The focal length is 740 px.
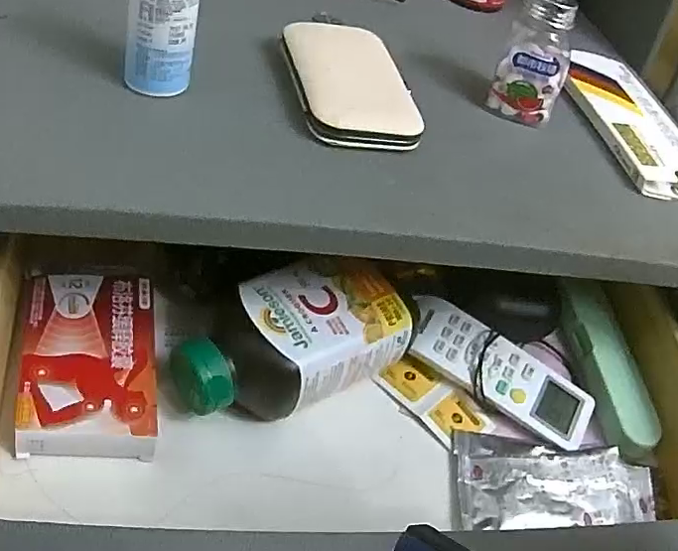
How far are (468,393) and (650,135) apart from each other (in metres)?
0.22

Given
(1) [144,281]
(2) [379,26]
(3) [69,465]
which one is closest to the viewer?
(3) [69,465]

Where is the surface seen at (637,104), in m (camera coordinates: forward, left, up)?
(0.511, -0.222, 0.126)

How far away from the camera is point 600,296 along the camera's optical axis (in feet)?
1.74

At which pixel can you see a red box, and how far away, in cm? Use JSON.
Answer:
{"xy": [87, 369], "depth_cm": 38.2}

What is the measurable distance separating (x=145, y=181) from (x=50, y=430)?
0.446ft

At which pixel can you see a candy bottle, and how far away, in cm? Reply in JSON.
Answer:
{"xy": [529, 62], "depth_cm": 43.1}

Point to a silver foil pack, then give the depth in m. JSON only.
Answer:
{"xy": [554, 488], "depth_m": 0.420}

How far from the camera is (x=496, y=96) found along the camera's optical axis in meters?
0.46

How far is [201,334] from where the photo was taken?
1.387 ft

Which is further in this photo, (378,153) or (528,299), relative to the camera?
(528,299)

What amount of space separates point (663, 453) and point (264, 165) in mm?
324

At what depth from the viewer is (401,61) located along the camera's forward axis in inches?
19.14

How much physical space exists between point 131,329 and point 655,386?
0.35 m

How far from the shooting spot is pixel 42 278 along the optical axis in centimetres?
40.9

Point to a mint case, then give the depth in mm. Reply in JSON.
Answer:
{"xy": [613, 369], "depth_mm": 486}

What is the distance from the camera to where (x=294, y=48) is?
1.430ft

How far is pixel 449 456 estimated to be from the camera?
433 millimetres

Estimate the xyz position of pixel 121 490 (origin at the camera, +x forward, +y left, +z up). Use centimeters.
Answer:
(37.0, 11.2, -11.3)

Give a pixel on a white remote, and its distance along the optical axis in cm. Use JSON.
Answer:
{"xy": [504, 369], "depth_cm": 46.4}

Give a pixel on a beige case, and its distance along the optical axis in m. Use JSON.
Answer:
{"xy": [355, 86], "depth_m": 0.422}

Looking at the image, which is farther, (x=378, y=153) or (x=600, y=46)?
(x=600, y=46)

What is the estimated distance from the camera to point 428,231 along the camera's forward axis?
14.57 inches
